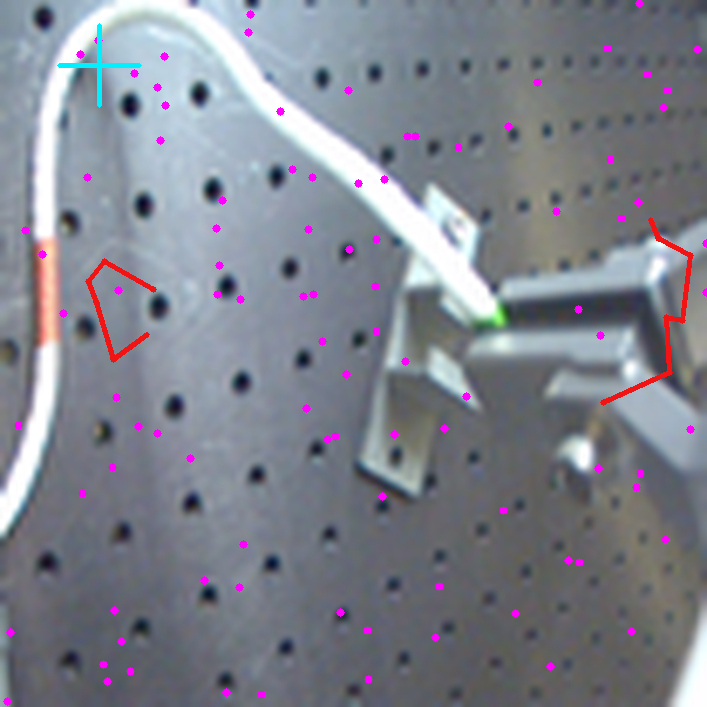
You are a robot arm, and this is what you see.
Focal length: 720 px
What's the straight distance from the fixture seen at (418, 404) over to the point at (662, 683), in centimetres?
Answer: 25.0
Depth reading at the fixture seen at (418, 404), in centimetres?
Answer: 27.8
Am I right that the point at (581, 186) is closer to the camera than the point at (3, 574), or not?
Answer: No.
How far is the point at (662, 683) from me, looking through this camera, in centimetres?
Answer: 40.0
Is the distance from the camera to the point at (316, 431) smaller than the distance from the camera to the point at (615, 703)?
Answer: Yes.
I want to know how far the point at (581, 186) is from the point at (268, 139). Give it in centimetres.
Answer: 17.6
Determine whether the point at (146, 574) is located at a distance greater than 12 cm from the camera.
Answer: Yes.
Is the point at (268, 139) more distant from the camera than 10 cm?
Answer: Yes.
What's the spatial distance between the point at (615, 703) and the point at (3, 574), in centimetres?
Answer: 32.5
